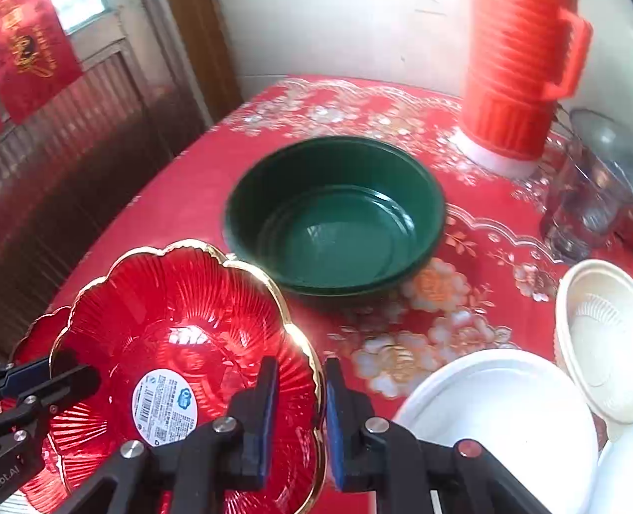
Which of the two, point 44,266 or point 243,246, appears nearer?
point 243,246

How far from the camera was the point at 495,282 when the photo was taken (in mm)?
243

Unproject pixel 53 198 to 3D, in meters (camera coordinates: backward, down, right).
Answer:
(-0.415, -0.126, -0.490)

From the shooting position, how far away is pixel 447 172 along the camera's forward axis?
33.4cm

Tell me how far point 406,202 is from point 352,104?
27.0 centimetres

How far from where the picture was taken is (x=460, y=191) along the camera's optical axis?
313 mm

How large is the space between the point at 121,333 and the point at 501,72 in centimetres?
40.2

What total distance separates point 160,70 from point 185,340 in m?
0.65

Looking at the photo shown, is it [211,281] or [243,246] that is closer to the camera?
[211,281]

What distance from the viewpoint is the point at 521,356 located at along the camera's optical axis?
153 mm

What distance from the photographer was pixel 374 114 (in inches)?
16.90

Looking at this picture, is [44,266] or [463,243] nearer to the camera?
[463,243]

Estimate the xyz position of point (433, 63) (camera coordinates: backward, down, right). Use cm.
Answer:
(-44.1, -35.0, 21.0)

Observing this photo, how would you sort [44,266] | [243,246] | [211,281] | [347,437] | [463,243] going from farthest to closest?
[44,266] → [463,243] → [243,246] → [211,281] → [347,437]

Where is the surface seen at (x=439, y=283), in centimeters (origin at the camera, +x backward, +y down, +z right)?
(-24.9, 2.1, 10.6)

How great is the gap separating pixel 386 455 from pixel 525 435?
0.588 feet

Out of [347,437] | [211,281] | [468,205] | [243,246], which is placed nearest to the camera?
[347,437]

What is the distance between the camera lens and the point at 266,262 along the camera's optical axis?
0.26 m

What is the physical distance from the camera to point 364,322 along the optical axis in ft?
0.78

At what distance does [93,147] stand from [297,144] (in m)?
0.47

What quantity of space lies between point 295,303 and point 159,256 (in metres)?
0.13

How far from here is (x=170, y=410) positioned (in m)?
0.13

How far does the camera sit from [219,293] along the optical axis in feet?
0.47
